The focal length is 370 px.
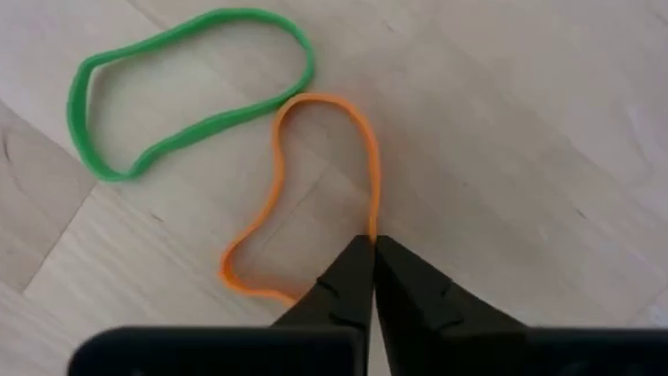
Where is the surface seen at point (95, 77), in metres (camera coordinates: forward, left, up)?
(0.094, 0.061, 0.028)

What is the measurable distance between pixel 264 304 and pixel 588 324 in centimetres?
9.0

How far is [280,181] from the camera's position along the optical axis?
97mm

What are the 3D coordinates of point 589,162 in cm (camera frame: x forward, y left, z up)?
(9.3, -6.5, 0.7)

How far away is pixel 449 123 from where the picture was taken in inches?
3.66

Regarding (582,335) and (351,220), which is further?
(351,220)

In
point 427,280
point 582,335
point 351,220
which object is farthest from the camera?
point 351,220

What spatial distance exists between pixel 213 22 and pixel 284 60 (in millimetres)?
20

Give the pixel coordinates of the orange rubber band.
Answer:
(308,196)

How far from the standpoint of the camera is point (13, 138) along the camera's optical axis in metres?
0.098

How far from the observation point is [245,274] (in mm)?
103

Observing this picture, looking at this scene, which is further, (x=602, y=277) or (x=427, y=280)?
(x=602, y=277)

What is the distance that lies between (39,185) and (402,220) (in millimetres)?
99

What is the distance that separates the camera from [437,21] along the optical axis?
0.089 m

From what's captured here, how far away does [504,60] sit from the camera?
0.294 ft

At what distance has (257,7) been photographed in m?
0.090

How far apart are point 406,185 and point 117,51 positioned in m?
0.080

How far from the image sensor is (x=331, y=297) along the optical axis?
0.223 ft

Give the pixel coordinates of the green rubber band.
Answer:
(183, 87)
